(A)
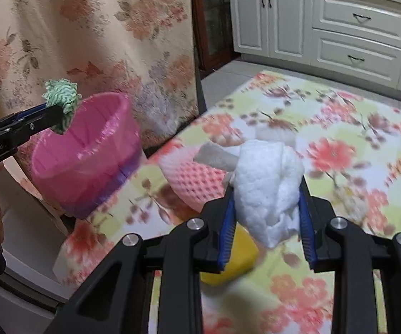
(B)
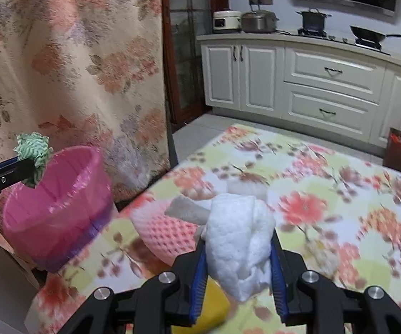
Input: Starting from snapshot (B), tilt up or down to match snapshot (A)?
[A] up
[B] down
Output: B
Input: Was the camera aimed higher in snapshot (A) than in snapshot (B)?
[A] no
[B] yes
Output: A
